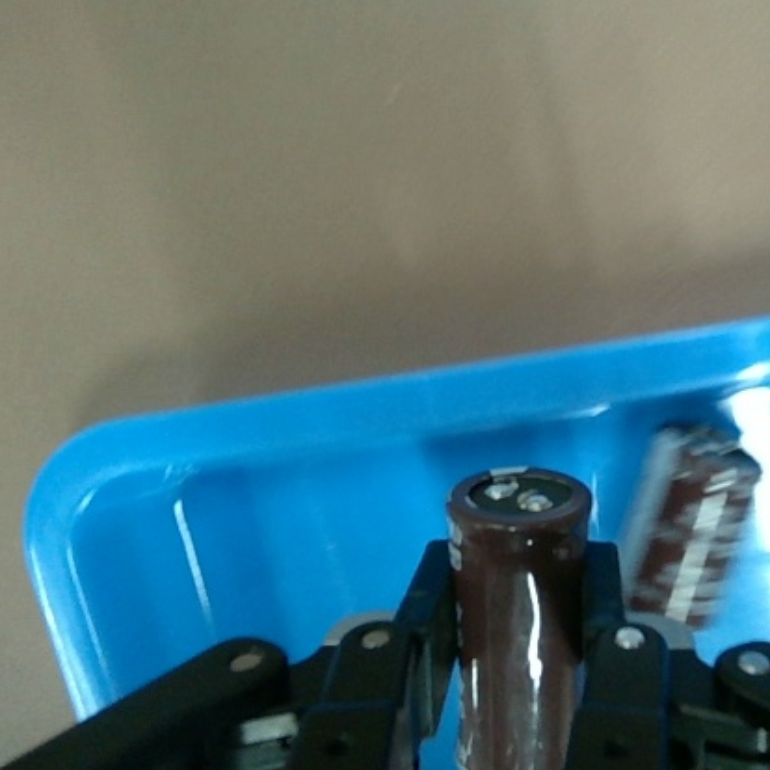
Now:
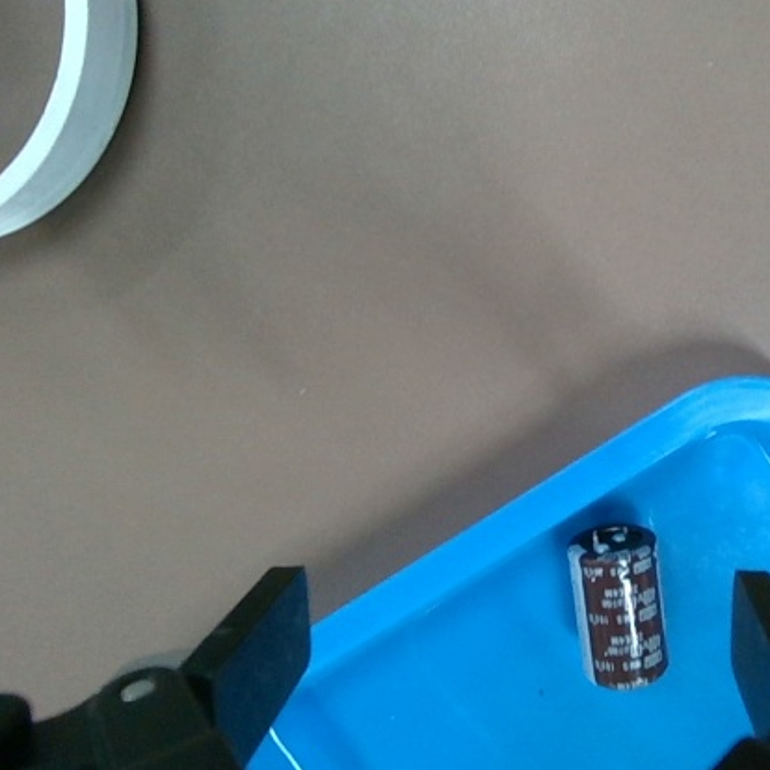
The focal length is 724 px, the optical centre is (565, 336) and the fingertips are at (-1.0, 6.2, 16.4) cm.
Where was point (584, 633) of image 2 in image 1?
[633, 542]
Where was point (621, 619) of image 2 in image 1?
[690, 546]
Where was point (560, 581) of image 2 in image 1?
[620, 468]
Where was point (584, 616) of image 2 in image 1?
[646, 521]
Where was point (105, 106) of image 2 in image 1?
out of view
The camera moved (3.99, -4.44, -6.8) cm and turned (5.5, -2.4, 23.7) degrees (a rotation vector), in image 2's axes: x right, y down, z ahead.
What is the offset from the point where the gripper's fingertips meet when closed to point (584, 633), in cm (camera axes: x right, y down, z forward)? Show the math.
Match in image 1: (633, 542)
Lens distortion: small
Without the rotation = (633, 542) rotated by (-5.5, 2.4, -23.7) degrees = (760, 566)
Shift in x = 760 - 584 = 176 px
Pixels from centre = 760 - 565 = 195 px
Depth = (focal length * move right - pixels from centre * move ahead) / shift = (724 * 3.99 - 195 * (-6.8)) / 176 = (2888.76 - (-1326)) / 176 = 4214.76 / 176 = 23.9 cm
Right of the camera = (x - centre x) * depth / focal length = (584 - 565) * 23.9 / 724 = 0.6 cm
Down from the camera = (y - centre y) * depth / focal length = (633 - 336) * 23.9 / 724 = 9.8 cm
Offset = (right, down, depth) - fingertips = (0.6, 9.8, 23.9) - (-1.0, 6.2, 16.4) = (1.6, 3.6, 7.5) cm
Between the fingers? no
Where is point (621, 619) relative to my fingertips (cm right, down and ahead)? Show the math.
Match in image 1: (690, 546)
Lens distortion: small
Without the rotation = (690, 546) rotated by (-5.5, 2.4, -23.7) degrees = (816, 546)
Shift in x = 816 - 621 = 195 px
Pixels from centre = 816 - 565 = 251 px
Depth = (focal length * move right - pixels from centre * move ahead) / shift = (724 * 3.99 - 251 * (-6.8)) / 195 = (2888.76 - (-1706.8)) / 195 = 4595.56 / 195 = 23.6 cm
Right of the camera = (x - centre x) * depth / focal length = (621 - 565) * 23.6 / 724 = 1.8 cm
Down from the camera = (y - centre y) * depth / focal length = (619 - 336) * 23.6 / 724 = 9.2 cm
Offset = (right, down, depth) - fingertips = (1.8, 9.2, 23.6) - (-1.0, 6.2, 16.4) = (2.8, 3.0, 7.2) cm
Between the fingers? no
